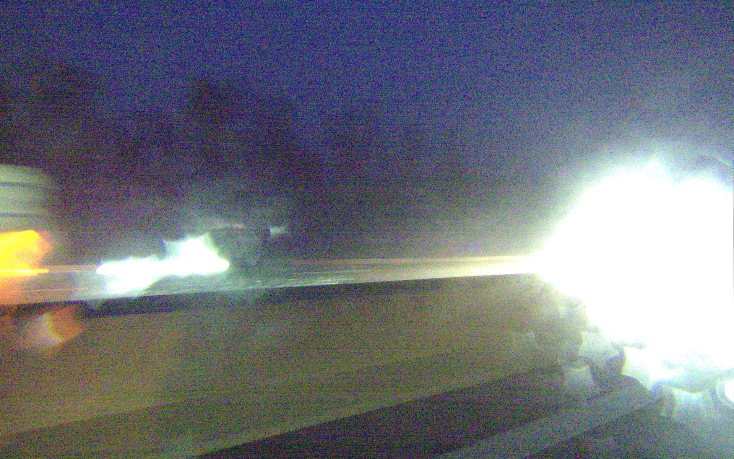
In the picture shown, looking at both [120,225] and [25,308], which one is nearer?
[25,308]

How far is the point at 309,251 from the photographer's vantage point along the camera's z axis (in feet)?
39.6

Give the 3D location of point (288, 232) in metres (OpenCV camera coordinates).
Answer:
(-10.68, 0.07, 49.47)

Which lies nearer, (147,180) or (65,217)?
(65,217)

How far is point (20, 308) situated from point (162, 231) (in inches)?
1209

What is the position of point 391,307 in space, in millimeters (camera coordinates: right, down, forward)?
(206, 697, 3628)

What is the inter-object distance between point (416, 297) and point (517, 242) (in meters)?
39.4

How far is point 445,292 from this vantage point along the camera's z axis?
158 inches

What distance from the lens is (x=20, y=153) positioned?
11.6 m

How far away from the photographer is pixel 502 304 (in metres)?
4.41

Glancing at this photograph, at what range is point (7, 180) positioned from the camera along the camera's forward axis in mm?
11515

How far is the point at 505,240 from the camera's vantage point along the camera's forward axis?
4036 centimetres

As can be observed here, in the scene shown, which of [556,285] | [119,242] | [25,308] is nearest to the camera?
[556,285]

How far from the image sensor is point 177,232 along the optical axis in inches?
1618

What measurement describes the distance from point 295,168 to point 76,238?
36406mm

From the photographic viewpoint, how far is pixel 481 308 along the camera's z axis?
4229 millimetres

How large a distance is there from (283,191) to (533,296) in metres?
46.4

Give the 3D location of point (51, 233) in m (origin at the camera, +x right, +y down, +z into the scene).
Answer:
(-10.16, 0.04, 12.02)

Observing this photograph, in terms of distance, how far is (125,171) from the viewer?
124 ft

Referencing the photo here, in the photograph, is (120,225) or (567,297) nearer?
(567,297)

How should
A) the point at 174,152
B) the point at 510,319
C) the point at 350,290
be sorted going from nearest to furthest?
1. the point at 350,290
2. the point at 510,319
3. the point at 174,152

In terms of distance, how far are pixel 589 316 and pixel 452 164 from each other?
214ft

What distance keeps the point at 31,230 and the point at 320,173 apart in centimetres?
3972
